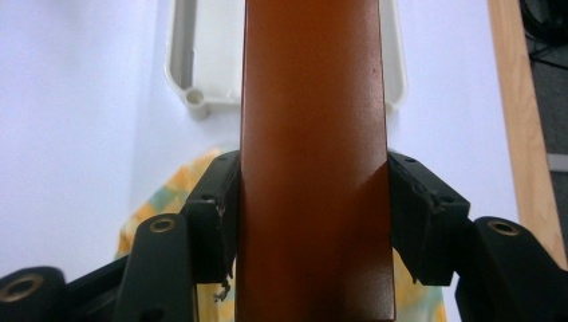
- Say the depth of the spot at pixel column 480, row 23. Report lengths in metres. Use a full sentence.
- Looking through the camera, the spot at pixel column 480, row 23 is about 0.354m away.
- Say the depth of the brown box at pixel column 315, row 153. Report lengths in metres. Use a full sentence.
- Looking through the camera, the brown box at pixel column 315, row 153 is about 0.079m away.
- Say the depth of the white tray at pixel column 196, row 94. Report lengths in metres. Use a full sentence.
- Looking through the camera, the white tray at pixel column 196, row 94 is about 0.219m away.
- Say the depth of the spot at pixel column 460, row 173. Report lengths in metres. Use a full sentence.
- Looking through the camera, the spot at pixel column 460, row 173 is about 0.311m away.
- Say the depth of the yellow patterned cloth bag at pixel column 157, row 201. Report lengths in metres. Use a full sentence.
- Looking through the camera, the yellow patterned cloth bag at pixel column 157, row 201 is about 0.227m away.
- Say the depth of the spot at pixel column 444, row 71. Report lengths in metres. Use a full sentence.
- Looking through the camera, the spot at pixel column 444, row 71 is about 0.328m away.
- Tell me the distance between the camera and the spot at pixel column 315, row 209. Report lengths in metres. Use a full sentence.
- The spot at pixel column 315, row 209 has a depth from the camera of 0.077m.
